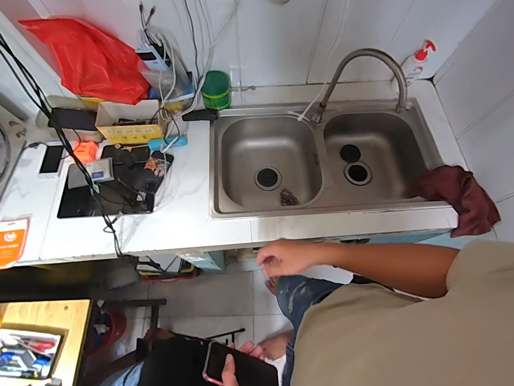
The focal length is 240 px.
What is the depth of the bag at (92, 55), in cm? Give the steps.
Edges: (18, 22), (148, 92)
Actual size across the view ~ 40.4 cm
Apparent size = sqrt((148 - 18)**2 + (92 - 22)**2) = 148 px
Depth = focal length * actual size / apparent size = 240 * 40.4 / 148 = 65.5 cm
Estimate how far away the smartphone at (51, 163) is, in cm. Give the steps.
Edges: (57, 143), (46, 178)
Actual size across the view ~ 12.2 cm
Apparent size = sqrt((57 - 46)**2 + (178 - 143)**2) = 37 px
Depth = focal length * actual size / apparent size = 240 * 12.2 / 37 = 79.1 cm
